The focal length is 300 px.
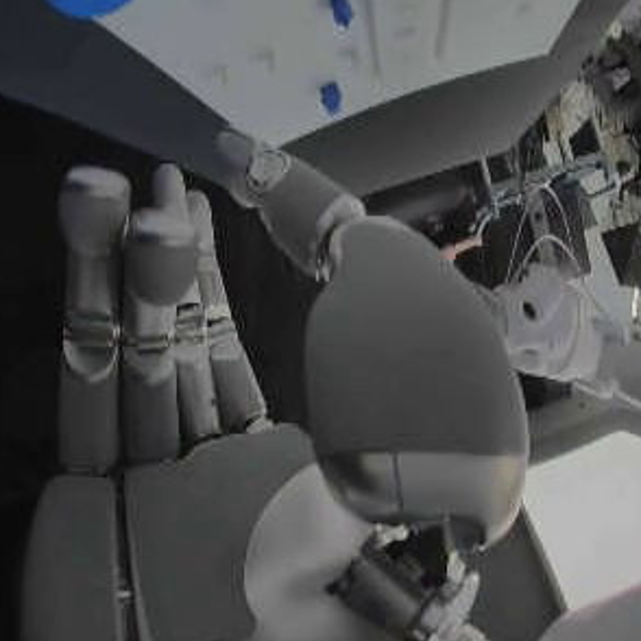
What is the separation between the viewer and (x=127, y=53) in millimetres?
144

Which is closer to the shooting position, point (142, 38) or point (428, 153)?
point (142, 38)

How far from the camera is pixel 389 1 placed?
6.22 inches

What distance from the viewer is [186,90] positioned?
20.9cm

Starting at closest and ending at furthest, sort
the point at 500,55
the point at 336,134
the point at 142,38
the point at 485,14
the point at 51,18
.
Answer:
the point at 51,18
the point at 142,38
the point at 485,14
the point at 500,55
the point at 336,134

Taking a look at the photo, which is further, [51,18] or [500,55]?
[500,55]

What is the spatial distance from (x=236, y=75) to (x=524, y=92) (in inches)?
16.98

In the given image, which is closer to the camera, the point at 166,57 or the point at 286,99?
the point at 166,57

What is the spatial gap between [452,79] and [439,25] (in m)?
0.119

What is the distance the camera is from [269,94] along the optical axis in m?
0.249

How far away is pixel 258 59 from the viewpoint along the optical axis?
19.7 cm

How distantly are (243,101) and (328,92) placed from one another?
8.5cm

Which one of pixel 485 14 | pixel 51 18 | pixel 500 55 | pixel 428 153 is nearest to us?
pixel 51 18

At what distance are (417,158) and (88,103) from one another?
1.877 feet

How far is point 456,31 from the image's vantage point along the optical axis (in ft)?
0.665

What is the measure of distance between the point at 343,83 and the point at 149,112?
19.8cm

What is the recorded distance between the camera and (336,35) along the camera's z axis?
0.635 ft

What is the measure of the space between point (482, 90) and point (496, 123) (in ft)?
0.505

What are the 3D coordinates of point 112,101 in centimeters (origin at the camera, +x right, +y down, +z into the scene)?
(-18.0, -15.0, 18.2)

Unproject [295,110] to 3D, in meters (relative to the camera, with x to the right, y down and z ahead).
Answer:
(-0.023, -0.185, 0.288)

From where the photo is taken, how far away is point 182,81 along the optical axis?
0.190 m

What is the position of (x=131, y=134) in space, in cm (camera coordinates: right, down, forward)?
(-19.4, -15.2, 23.6)

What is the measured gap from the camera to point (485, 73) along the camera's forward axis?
0.284 m
